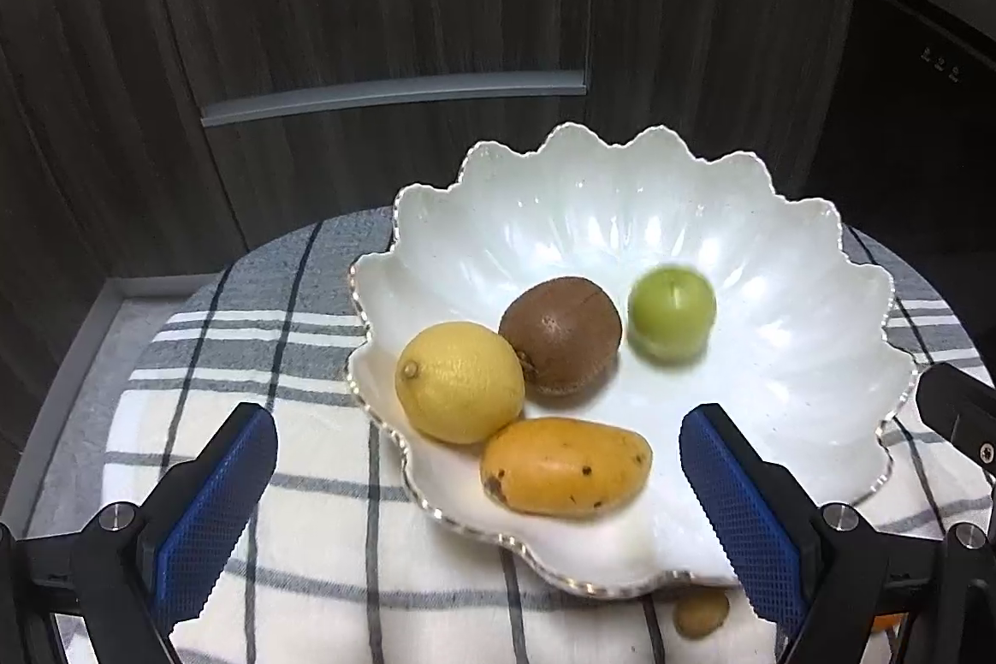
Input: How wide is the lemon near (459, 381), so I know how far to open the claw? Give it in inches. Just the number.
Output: 2.1
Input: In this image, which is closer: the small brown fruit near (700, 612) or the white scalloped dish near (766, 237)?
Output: small brown fruit
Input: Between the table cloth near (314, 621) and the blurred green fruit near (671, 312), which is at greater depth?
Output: blurred green fruit
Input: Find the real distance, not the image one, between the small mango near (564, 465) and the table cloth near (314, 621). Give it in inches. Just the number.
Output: 5.3
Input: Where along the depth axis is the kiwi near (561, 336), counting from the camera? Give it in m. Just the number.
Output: 0.240
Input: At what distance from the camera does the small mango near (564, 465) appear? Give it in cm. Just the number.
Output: 19.5
